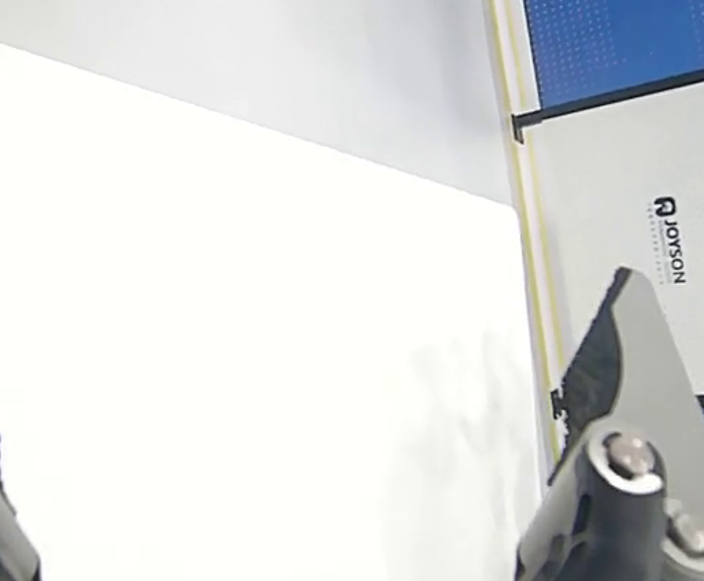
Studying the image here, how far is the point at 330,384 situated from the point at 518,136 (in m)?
3.26

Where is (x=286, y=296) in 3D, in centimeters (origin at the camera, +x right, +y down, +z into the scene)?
(-4.4, 0.4, 44.4)

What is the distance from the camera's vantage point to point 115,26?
1134mm

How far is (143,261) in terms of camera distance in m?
0.33

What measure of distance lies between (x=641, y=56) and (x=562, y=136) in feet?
1.67

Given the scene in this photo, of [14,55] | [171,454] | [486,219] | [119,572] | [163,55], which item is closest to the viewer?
[14,55]

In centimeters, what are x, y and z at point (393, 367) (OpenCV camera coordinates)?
(3.6, 6.7, 59.1)

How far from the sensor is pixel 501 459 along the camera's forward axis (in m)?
0.83

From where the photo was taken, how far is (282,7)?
1645 millimetres

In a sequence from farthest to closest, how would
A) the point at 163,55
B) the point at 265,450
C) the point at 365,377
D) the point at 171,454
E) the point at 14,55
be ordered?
the point at 163,55 > the point at 365,377 > the point at 265,450 > the point at 171,454 > the point at 14,55

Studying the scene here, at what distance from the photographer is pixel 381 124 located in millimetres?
2096

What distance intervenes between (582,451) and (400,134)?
86.76 inches

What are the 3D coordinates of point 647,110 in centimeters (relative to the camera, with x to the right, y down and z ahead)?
(139.9, -85.6, 320.0)

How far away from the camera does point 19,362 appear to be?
0.844 feet

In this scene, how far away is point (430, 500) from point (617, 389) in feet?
1.85

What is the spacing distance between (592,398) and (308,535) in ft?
1.24

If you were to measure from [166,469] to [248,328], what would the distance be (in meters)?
0.10

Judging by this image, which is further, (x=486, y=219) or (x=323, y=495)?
(x=486, y=219)

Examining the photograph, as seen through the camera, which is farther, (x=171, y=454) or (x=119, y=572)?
(x=171, y=454)

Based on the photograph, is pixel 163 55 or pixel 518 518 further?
pixel 163 55

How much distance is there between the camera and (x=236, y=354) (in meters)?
0.39

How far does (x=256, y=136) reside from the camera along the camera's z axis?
0.43m

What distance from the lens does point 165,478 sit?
331 millimetres
